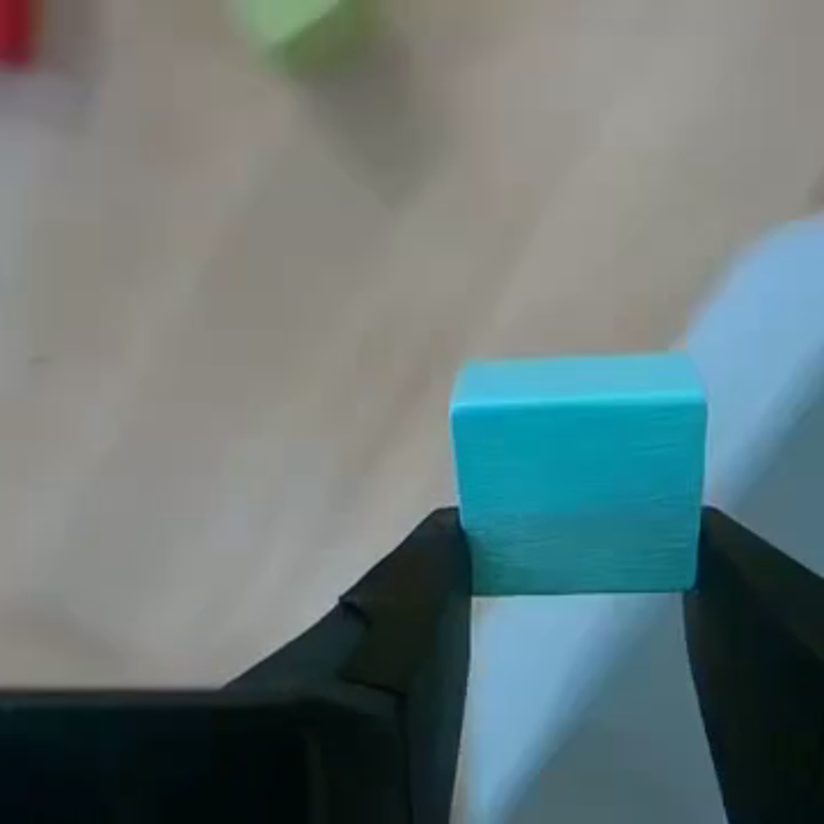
With view-space z negative in front of the camera, would the yellow-green block at 328,37 or the small teal cube at 577,426 have a z of smaller magnitude? Answer the small teal cube at 577,426 or the yellow-green block at 328,37.
The small teal cube.
Suppose the image were accidentally flipped horizontally. Would the small teal cube at 577,426 then show up to the left or right of the yellow-green block at 328,37?
Left.
Would light from a torch held at the small teal cube at 577,426 have to travel right or left across the picture to reach the yellow-green block at 328,37?
Left.
Ranking the objects by how close they appear to the image's bottom edge, closest first, does the yellow-green block at 328,37 rank above the small teal cube at 577,426?
No.
Someone ordered these by distance from the lens, farthest first: the small teal cube at 577,426, then the yellow-green block at 328,37. Is that wrong or correct?
Wrong.
Cutting away the image from the top down, is the small teal cube at 577,426 gone before the yellow-green block at 328,37?
No.
